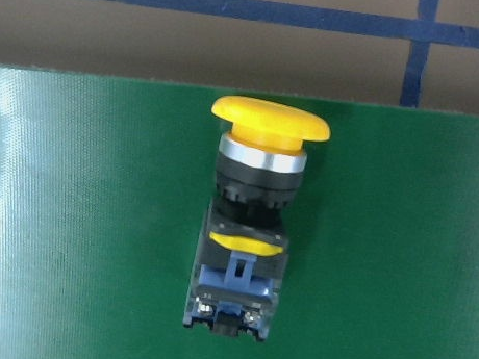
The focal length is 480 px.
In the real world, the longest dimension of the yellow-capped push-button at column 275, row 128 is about 4cm.
